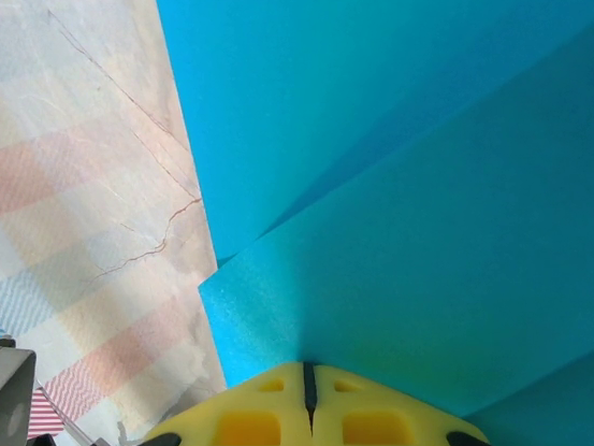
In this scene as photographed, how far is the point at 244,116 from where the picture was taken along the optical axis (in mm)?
69

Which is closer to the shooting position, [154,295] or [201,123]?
[201,123]

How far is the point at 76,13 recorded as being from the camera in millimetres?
88

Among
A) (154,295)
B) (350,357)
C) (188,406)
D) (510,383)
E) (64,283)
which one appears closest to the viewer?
(510,383)

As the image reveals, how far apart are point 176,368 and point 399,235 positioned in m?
0.124

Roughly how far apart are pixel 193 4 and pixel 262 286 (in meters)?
0.053

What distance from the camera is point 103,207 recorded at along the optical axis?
12.9cm

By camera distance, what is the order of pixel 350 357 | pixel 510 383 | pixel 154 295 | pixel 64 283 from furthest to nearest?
pixel 64 283, pixel 154 295, pixel 350 357, pixel 510 383

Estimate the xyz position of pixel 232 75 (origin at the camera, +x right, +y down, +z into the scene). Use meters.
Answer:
(-0.010, -0.023, 0.066)

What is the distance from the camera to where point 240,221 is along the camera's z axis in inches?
3.28

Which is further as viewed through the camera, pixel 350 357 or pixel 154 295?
pixel 154 295

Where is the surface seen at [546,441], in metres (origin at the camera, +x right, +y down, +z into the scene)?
(0.037, 0.032, 0.060)

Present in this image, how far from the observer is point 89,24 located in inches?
3.41

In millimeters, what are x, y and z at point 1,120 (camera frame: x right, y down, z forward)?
(-107, -37, 154)

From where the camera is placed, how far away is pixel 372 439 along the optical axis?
0.235 feet

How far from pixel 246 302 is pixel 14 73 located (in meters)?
0.099

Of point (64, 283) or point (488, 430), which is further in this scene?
point (64, 283)

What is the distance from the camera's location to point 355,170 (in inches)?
2.40

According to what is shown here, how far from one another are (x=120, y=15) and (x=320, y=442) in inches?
3.18

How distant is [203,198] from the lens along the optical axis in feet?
0.280

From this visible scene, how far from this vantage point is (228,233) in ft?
0.285

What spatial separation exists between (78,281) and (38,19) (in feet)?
0.403

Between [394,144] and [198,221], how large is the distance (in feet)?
0.178
